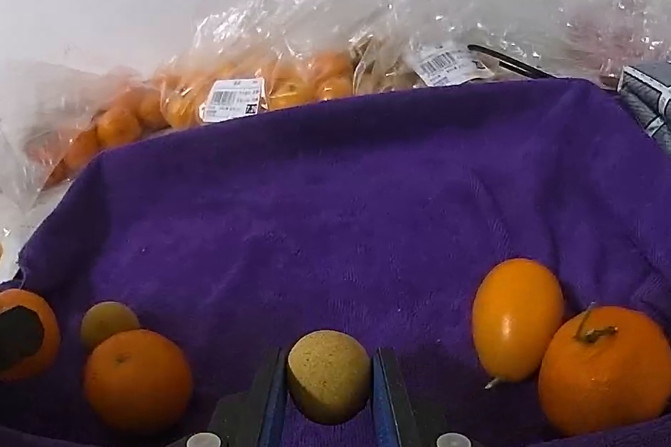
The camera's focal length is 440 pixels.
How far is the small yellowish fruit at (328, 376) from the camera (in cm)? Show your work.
True size ≈ 2.5 cm
Opposite edges: (328, 330), (328, 425)
Size in pixels = 425 - 330 = 95 px
Distance from the camera = focal length × true size / size in pixels = 440 × 2.5 / 95 = 11.6 cm
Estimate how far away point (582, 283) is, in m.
0.154
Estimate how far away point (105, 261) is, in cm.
23.5
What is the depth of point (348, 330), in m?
0.168
